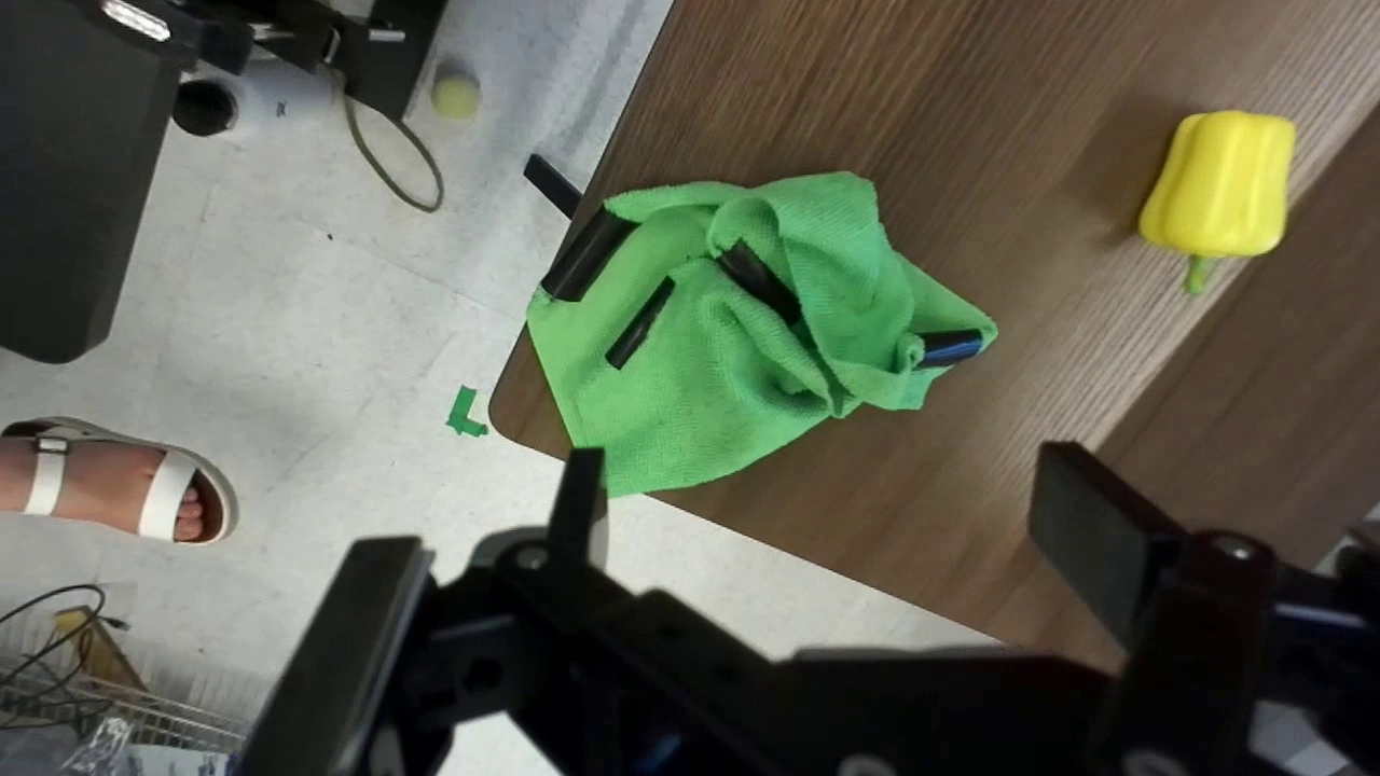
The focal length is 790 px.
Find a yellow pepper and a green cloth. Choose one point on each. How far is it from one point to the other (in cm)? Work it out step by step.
Yellow pepper: at (1214, 206), depth ~ 31.8 cm
Green cloth: at (730, 380), depth ~ 33.7 cm
Offset across the image ~ 20.5 cm
Depth offset = 33.7 - 31.8 = 1.9 cm
Straight-line distance = sqrt(offset across the image**2 + depth offset**2) = sqrt(20.5**2 + 1.9**2) = 20.6 cm
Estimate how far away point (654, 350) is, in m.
0.355
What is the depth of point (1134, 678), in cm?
8.2
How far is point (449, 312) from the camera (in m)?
1.107
